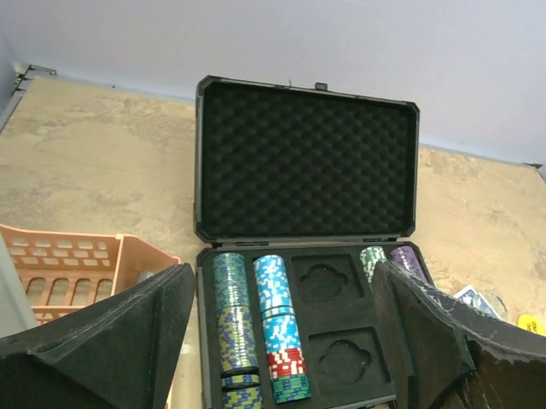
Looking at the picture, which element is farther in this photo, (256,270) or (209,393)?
(256,270)

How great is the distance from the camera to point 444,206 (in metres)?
0.701

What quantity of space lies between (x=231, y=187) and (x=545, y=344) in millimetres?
445

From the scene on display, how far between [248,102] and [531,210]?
26.73 inches

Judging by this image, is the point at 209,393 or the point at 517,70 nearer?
the point at 209,393

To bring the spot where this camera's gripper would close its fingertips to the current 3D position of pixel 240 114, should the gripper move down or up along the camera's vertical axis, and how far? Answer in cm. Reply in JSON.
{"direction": "up", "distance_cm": 14.4}

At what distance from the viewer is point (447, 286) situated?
583 millimetres

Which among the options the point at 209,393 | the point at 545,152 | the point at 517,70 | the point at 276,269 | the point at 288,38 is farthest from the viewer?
the point at 545,152

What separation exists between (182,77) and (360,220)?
1.385 feet

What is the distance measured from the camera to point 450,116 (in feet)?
2.542

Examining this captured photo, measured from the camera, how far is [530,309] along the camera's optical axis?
59.4cm

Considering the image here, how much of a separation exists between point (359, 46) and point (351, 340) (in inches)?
19.69

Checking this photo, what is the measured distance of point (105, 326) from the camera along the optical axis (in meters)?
0.086

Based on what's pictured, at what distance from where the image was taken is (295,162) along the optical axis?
0.516m

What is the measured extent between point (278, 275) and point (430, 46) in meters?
0.510

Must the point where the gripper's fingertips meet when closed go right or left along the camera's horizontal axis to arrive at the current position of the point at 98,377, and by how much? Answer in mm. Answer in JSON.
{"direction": "left", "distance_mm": 43}

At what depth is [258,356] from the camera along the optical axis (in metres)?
0.399

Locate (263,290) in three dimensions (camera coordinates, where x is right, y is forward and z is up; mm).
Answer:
(-11, 439, -102)

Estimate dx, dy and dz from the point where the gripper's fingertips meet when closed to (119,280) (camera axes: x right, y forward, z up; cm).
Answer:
(-16.4, 24.5, -5.3)

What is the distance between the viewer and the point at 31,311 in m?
0.218

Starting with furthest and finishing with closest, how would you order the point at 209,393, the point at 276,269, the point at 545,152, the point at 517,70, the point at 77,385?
the point at 545,152, the point at 517,70, the point at 276,269, the point at 209,393, the point at 77,385

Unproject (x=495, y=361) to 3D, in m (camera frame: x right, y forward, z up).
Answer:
(0.038, 0.058, -0.027)

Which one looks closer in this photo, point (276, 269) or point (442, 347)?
point (442, 347)

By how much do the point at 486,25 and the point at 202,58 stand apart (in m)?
0.508

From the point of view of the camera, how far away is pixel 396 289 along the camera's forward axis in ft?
0.401

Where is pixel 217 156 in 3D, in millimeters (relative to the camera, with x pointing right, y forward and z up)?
(-70, 483, 62)

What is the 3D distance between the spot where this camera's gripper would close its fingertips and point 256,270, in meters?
0.318
